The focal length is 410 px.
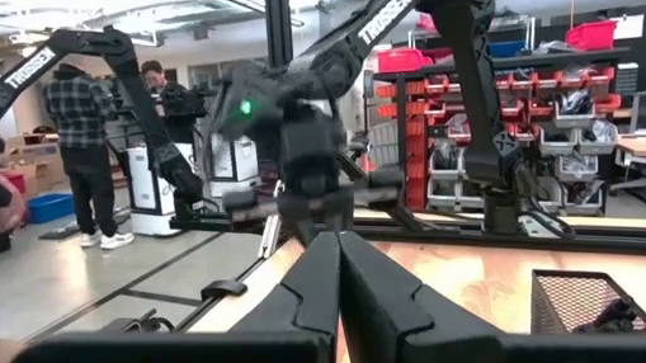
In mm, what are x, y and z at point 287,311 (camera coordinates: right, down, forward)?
(-6, 20, 63)

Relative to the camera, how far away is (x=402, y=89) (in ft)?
8.538

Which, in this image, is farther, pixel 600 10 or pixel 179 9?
pixel 179 9

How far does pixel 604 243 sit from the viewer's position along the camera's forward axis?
2.059ft

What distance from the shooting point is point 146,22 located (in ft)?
15.318

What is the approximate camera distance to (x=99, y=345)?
33mm

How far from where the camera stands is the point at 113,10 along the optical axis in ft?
14.957

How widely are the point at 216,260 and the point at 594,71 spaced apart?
2556 mm

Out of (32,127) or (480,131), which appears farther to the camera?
(32,127)

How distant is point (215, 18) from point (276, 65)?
454.2 centimetres

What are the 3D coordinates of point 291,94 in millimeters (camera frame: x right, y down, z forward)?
(-34, -92, 430)

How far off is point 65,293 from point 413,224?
8.678 feet

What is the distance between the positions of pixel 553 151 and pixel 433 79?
0.803m

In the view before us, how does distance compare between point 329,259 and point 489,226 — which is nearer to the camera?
point 329,259

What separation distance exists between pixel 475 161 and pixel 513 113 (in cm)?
170.1

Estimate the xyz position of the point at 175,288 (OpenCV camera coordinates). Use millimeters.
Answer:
(-950, 690, 2567)

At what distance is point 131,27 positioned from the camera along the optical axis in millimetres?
4654

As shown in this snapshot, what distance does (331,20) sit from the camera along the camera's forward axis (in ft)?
15.724

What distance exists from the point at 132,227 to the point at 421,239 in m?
3.385

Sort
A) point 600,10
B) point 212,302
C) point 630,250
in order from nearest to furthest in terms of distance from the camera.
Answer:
point 212,302 < point 630,250 < point 600,10

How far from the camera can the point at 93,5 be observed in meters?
4.473

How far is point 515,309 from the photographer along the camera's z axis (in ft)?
1.592

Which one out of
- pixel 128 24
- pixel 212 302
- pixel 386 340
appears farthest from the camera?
pixel 128 24
